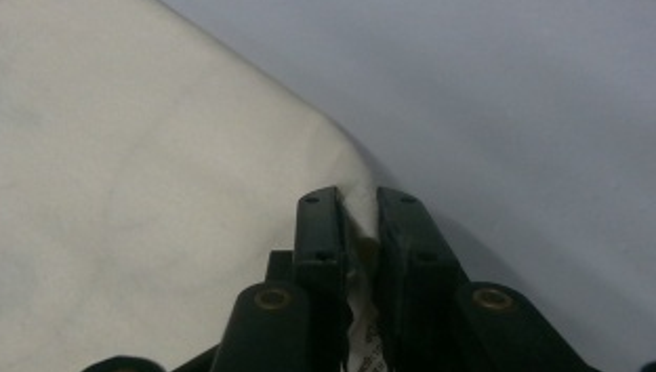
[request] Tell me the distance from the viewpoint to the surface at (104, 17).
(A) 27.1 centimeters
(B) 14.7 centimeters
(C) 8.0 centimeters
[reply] (B)
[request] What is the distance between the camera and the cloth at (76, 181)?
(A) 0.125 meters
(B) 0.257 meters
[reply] (A)
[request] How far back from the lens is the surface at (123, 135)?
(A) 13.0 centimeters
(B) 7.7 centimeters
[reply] (A)
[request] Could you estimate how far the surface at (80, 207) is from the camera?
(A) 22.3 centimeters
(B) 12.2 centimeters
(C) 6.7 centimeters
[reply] (B)
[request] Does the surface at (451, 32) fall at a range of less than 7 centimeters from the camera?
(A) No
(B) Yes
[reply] (A)
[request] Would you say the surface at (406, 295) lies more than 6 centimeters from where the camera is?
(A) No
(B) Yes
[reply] (B)
